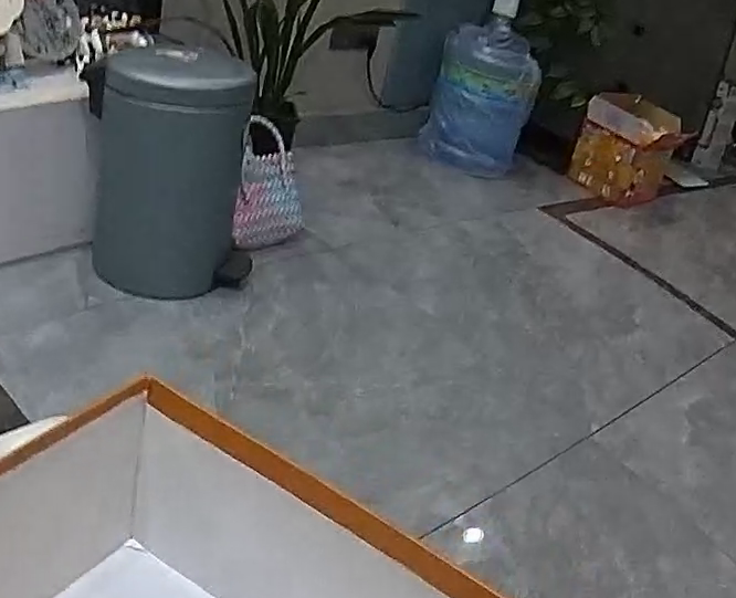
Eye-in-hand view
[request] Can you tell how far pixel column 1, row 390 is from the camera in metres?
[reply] 1.08
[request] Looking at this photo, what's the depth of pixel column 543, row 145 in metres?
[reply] 2.62
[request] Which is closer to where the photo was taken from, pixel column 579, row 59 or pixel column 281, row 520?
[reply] pixel column 281, row 520
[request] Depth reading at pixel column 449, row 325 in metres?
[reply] 1.54
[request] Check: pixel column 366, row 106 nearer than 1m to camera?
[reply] Nope
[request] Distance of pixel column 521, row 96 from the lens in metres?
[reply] 2.23
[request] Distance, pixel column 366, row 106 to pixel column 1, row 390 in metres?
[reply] 1.46
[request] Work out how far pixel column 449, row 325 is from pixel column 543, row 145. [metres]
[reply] 1.28
